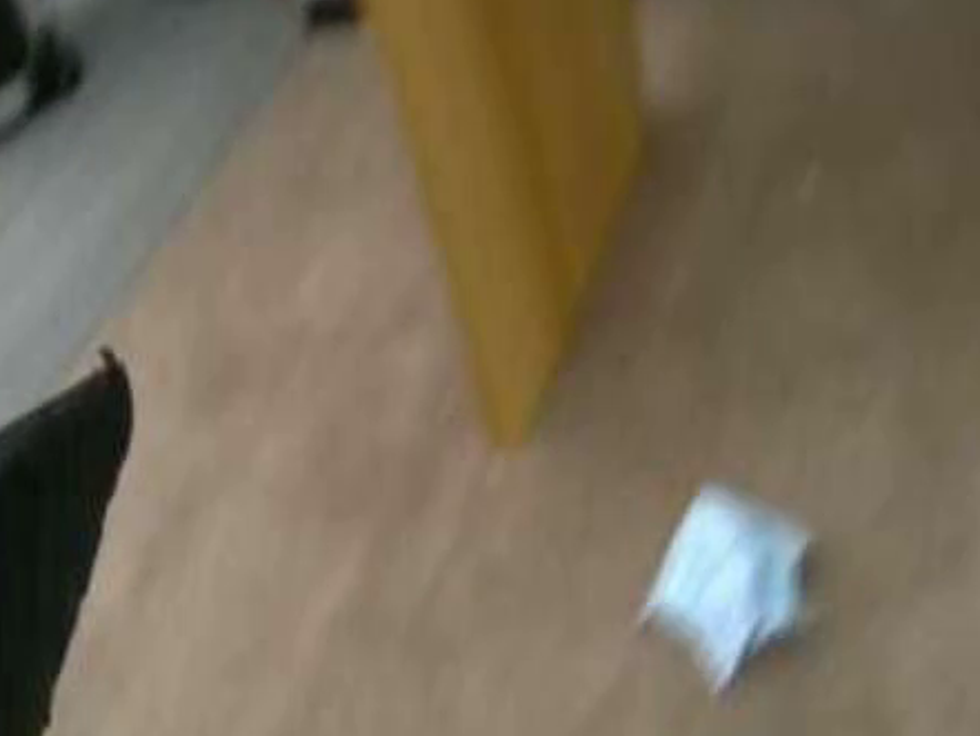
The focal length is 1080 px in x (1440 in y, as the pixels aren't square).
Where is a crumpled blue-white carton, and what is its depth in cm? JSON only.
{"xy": [730, 608], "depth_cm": 67.3}
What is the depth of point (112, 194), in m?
1.42
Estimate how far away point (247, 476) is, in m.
0.95
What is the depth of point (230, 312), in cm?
113.2
